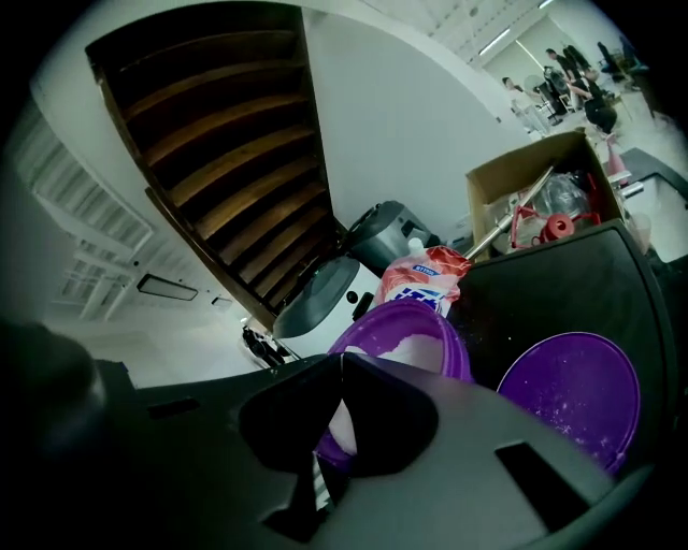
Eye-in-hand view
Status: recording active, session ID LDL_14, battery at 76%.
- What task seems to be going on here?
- Scooping or handling white powder
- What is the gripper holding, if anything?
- Nothing that can be seen
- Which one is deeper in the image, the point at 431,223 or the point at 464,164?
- The point at 431,223.
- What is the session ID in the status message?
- LDL_14
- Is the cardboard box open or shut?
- Open
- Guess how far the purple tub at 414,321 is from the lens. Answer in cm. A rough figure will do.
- About 18 centimeters.
